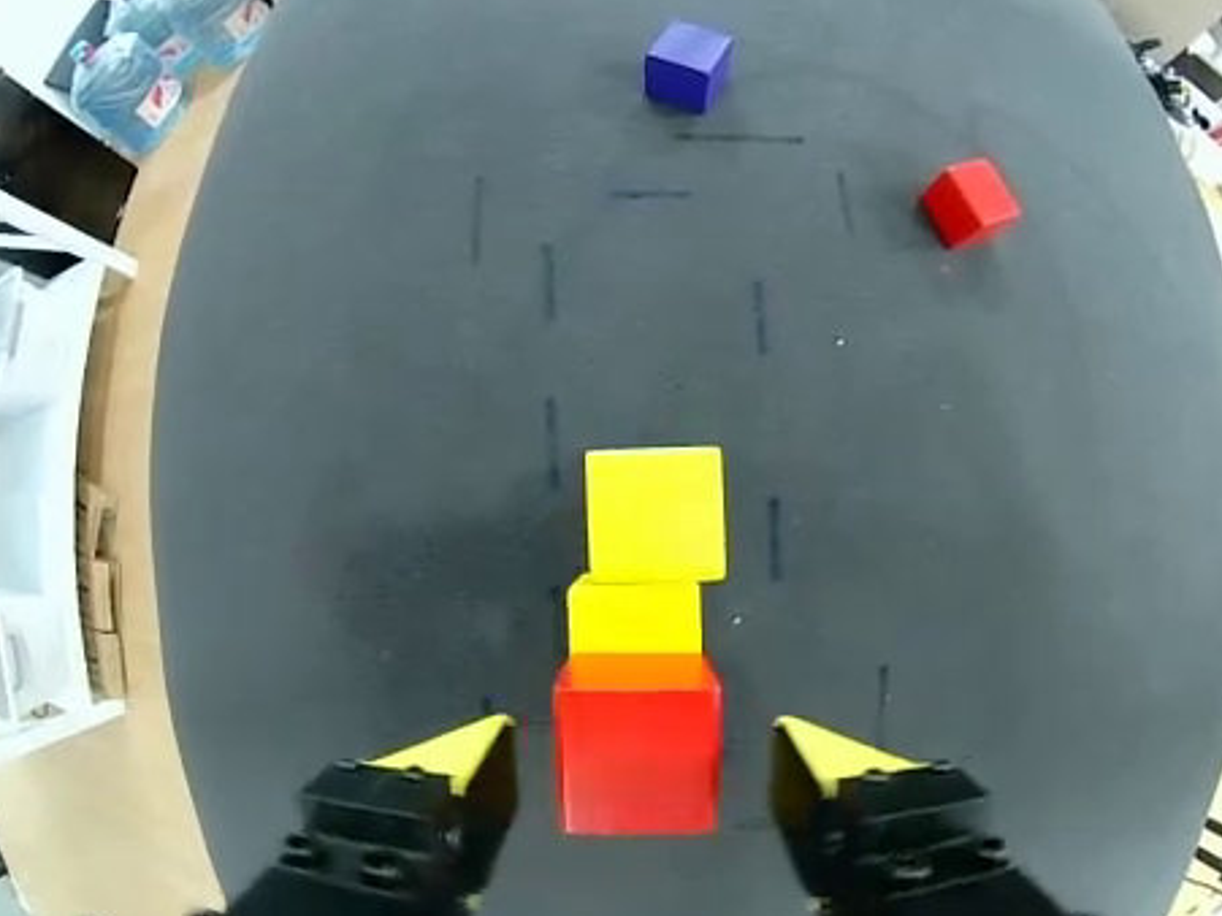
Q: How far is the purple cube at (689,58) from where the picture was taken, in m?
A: 0.187 m
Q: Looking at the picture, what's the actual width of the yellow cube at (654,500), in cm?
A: 3.0 cm
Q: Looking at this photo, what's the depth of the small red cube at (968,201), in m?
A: 0.188 m
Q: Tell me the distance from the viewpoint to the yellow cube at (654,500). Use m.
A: 0.127 m
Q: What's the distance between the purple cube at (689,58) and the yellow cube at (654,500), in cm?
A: 20.2 cm
